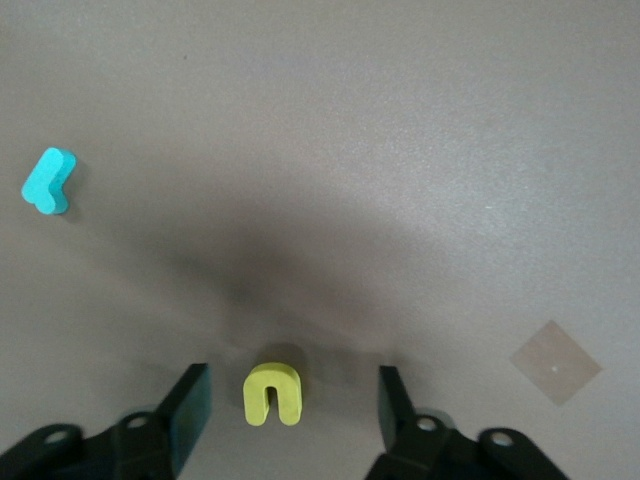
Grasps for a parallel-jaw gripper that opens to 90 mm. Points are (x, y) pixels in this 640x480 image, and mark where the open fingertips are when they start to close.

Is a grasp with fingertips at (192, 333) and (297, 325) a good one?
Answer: No

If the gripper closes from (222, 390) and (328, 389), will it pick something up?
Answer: Yes

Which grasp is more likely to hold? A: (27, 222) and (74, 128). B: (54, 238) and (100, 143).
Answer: A

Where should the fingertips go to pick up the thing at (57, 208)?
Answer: [[14, 175], [92, 188]]

